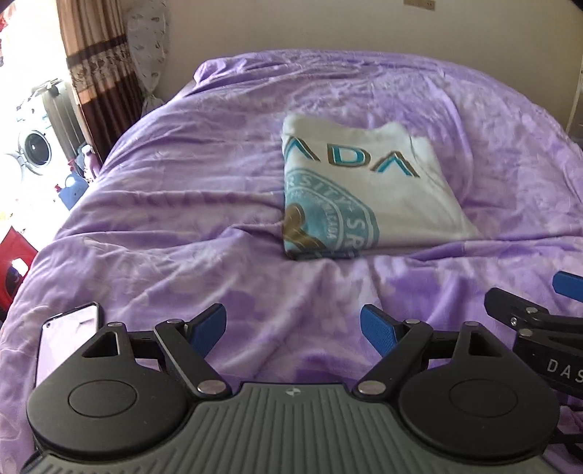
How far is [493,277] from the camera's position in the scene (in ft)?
0.680

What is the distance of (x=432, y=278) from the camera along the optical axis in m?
0.214

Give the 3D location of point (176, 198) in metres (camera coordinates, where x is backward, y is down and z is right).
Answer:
(-0.330, -0.057, -0.150)

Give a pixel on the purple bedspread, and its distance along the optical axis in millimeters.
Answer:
[219,182], 372 millimeters

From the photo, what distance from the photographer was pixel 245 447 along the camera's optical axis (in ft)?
0.135

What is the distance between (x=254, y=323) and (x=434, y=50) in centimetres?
228.3

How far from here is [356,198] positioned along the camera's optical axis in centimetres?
32.0

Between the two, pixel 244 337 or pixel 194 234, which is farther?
pixel 194 234

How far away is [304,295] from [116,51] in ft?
6.615

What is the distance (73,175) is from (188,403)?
1829mm

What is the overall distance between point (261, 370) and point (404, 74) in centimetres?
107.9

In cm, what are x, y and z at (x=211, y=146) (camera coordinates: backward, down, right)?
(-47.6, -18.2, -15.0)

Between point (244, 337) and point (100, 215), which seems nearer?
point (244, 337)

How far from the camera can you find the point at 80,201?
0.311 m

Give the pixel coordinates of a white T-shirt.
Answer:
(368, 186)

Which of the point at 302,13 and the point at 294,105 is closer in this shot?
the point at 294,105

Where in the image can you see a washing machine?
(35,150)

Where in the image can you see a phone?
(69, 335)

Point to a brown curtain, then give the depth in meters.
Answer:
[98,62], 0.999 meters

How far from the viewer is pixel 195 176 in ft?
1.285

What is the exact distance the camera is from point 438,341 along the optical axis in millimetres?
84

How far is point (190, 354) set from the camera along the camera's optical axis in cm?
7.4
